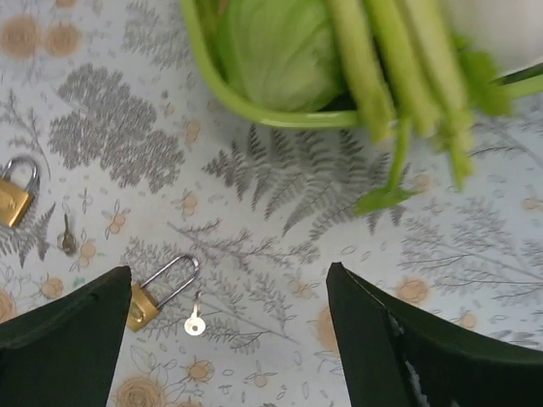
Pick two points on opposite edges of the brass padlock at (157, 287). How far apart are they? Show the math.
Physical span: about 2.6 cm
Opposite edges: (148, 278), (170, 301)
Apparent span = sqrt((170 - 148)^2 + (301 - 278)^2) = 32 px
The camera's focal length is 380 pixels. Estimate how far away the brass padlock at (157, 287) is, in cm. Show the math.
Distance from the camera = focal length * physical span / apparent span = 380 * 2.6 / 32 = 30.9 cm
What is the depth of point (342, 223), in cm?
29.1
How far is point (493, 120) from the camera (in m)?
0.283
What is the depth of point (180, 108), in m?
0.310
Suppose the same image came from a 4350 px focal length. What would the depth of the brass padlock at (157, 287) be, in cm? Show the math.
Distance from the camera = focal length * physical span / apparent span = 4350 * 2.6 / 32 = 353.4 cm
